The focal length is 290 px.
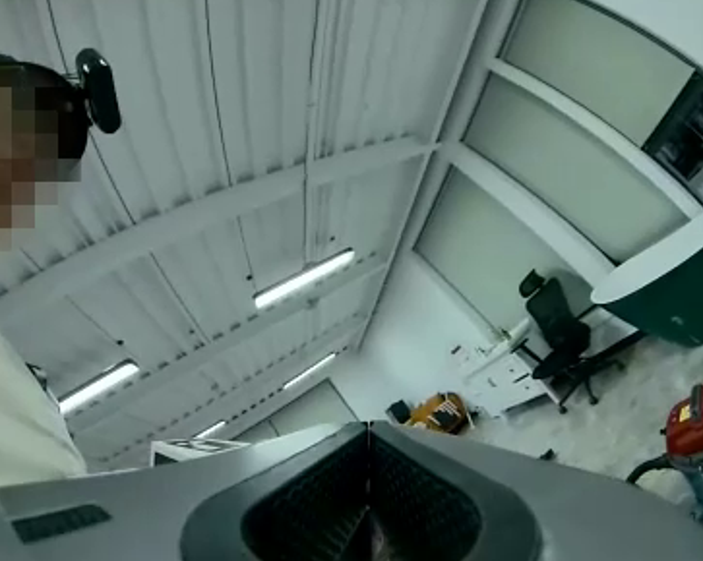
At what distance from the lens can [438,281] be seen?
13.070 feet

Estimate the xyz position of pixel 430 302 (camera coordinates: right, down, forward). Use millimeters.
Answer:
(1164, 328, 4195)

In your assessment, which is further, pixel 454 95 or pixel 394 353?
pixel 394 353

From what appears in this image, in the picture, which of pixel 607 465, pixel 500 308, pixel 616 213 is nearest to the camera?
pixel 607 465

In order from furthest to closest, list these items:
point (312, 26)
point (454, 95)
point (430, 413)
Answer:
point (430, 413), point (454, 95), point (312, 26)

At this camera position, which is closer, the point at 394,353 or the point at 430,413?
the point at 430,413

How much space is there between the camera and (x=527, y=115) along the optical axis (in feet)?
7.01

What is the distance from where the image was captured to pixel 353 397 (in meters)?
5.58

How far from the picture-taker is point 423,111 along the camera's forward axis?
8.618 ft

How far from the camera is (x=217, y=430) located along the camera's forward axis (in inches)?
185.67

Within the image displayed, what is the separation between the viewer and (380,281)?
4.81 m

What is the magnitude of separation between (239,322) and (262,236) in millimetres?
1284

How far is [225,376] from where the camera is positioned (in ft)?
13.83

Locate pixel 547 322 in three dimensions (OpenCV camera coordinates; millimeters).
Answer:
(1881, 403, 2479)

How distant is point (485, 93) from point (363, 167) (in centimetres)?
140.9

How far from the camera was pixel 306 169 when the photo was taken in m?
2.06

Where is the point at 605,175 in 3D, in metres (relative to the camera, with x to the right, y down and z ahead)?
(2.040, -0.863, 1.828)

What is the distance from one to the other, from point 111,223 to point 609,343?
13.520 feet

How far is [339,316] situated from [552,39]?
4.83 metres

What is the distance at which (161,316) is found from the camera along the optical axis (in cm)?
247.6

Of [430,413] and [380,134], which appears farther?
[430,413]

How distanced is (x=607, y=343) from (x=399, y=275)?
296.9 cm

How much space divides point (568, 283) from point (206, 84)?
3359 millimetres
